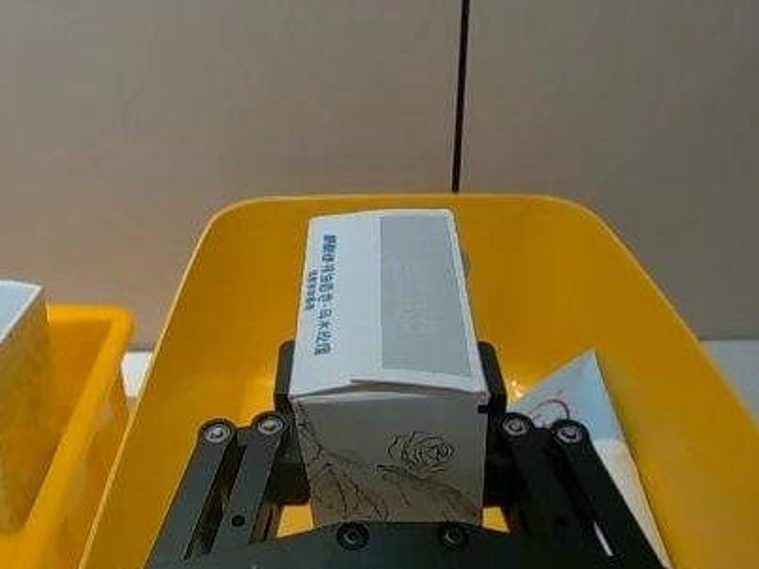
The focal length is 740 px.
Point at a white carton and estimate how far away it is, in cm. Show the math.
Position in the image: (387, 389)
Opposite edges: (292, 368), (478, 366)
Span in pixels = √((478 - 292)² + (368 - 366)²) = 186 px
True span ≈ 3.6 cm
Depth = focal length · true span / span in pixels = 740 · 3.6 / 186 = 14.3 cm
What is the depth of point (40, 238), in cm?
44.7
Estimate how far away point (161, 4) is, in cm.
38.6
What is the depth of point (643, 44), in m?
0.397
